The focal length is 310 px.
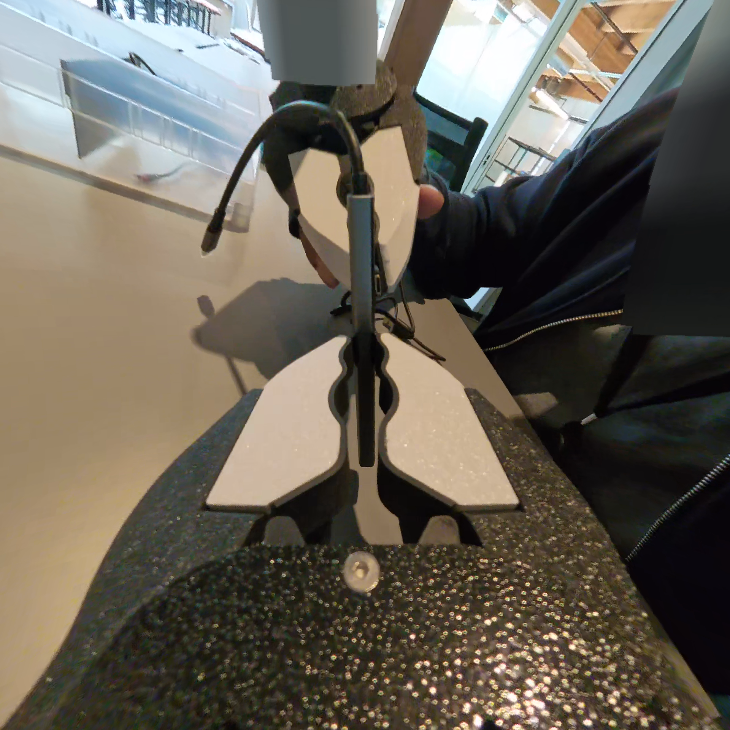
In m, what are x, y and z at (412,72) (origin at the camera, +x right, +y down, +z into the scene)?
(0.207, -1.270, 1.329)

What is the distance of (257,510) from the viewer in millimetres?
62

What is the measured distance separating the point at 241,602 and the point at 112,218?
340 mm

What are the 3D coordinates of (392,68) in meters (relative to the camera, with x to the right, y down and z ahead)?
(0.120, -1.267, 1.310)

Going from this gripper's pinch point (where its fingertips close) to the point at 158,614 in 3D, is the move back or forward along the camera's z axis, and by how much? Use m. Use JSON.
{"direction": "back", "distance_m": 0.099}

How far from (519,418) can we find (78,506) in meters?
0.339

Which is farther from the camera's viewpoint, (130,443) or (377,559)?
(130,443)

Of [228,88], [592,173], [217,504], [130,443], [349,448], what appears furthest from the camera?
[228,88]

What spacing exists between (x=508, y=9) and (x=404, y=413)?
457.0 cm

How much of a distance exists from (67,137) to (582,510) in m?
0.442

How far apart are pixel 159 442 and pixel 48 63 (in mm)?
319

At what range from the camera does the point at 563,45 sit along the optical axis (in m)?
3.534

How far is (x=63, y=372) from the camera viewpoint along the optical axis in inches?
6.31

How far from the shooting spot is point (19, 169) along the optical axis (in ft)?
0.852

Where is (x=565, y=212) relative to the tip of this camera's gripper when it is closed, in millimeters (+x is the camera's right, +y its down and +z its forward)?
(223, -157, 196)

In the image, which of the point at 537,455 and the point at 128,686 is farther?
the point at 537,455

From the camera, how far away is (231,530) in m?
0.058

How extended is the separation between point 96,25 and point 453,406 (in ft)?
1.922

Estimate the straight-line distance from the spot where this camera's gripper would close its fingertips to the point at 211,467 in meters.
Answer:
0.088

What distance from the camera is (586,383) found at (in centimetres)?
29.4

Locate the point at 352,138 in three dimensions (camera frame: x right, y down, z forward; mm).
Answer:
(-4, -76, 102)

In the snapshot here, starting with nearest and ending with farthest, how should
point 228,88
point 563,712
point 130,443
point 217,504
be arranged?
point 563,712
point 217,504
point 130,443
point 228,88

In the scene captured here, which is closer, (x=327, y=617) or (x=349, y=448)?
(x=327, y=617)

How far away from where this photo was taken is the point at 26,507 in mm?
120

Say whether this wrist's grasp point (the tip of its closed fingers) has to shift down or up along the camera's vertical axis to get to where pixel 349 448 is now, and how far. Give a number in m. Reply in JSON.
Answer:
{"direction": "down", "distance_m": 0.067}

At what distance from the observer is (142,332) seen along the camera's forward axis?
0.649ft

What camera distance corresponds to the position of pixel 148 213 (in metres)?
0.294
